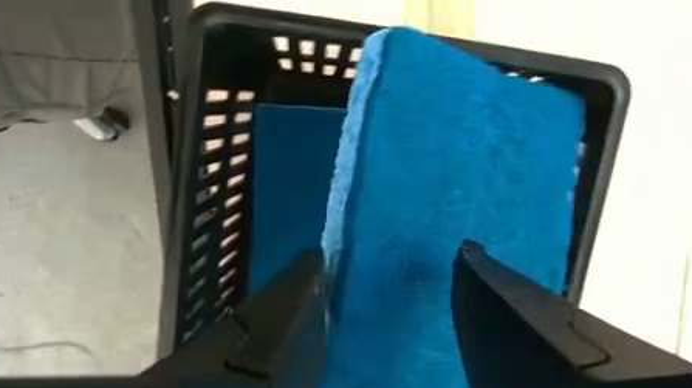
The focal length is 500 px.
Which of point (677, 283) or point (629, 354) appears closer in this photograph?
point (629, 354)

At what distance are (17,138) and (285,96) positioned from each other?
98.8 centimetres

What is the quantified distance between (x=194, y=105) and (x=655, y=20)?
16.7 cm

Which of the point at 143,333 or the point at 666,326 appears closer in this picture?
the point at 666,326

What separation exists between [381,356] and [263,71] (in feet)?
0.29

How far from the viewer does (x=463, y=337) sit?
93 mm

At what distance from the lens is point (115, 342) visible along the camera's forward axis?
1.04 m

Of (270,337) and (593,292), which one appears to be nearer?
(270,337)

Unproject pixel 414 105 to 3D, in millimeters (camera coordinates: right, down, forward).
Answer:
(15, -19, 110)

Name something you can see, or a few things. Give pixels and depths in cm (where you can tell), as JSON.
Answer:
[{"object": "blue sponge", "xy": [452, 176]}, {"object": "black slotted basket", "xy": [205, 146], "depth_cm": 13.6}]

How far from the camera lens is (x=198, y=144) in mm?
133

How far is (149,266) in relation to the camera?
3.289ft

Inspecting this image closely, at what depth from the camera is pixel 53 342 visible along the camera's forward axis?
1036 millimetres

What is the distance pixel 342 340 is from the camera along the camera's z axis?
105 mm

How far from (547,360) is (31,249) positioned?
1.14m

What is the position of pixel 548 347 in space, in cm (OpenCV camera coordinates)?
(2.6, 2.0, 6.4)

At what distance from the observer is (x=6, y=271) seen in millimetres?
1002

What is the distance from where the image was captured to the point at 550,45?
184mm
